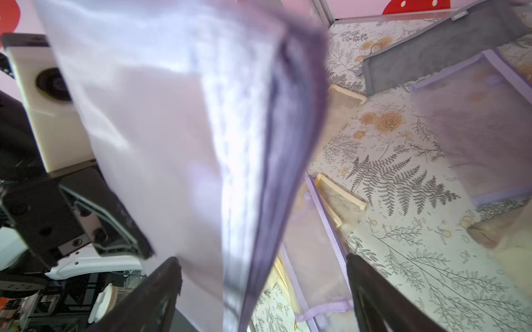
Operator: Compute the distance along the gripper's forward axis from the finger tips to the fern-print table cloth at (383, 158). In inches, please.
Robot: 10.1 inches
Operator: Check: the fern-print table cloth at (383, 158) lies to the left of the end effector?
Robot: no
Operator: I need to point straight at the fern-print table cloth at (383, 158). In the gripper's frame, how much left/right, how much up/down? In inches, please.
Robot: right by 8.8 inches, down by 2.4 inches
